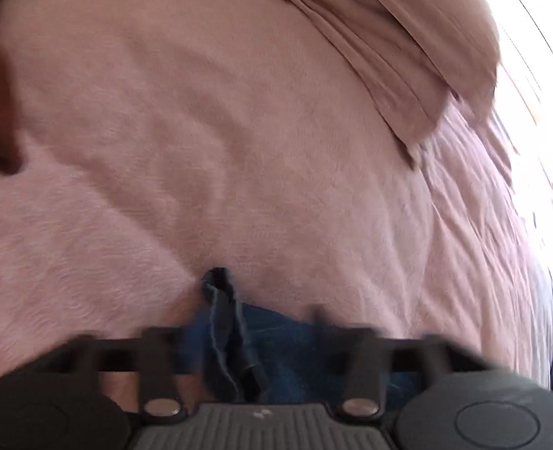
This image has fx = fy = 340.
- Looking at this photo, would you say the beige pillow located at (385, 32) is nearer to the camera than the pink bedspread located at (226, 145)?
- No
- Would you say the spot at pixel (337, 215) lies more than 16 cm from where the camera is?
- Yes
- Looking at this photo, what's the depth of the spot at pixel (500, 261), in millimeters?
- 418 mm
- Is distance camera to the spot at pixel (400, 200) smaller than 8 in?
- No
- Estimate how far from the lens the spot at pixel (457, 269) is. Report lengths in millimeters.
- 338 mm
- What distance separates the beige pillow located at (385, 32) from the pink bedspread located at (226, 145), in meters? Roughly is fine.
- 0.26 m
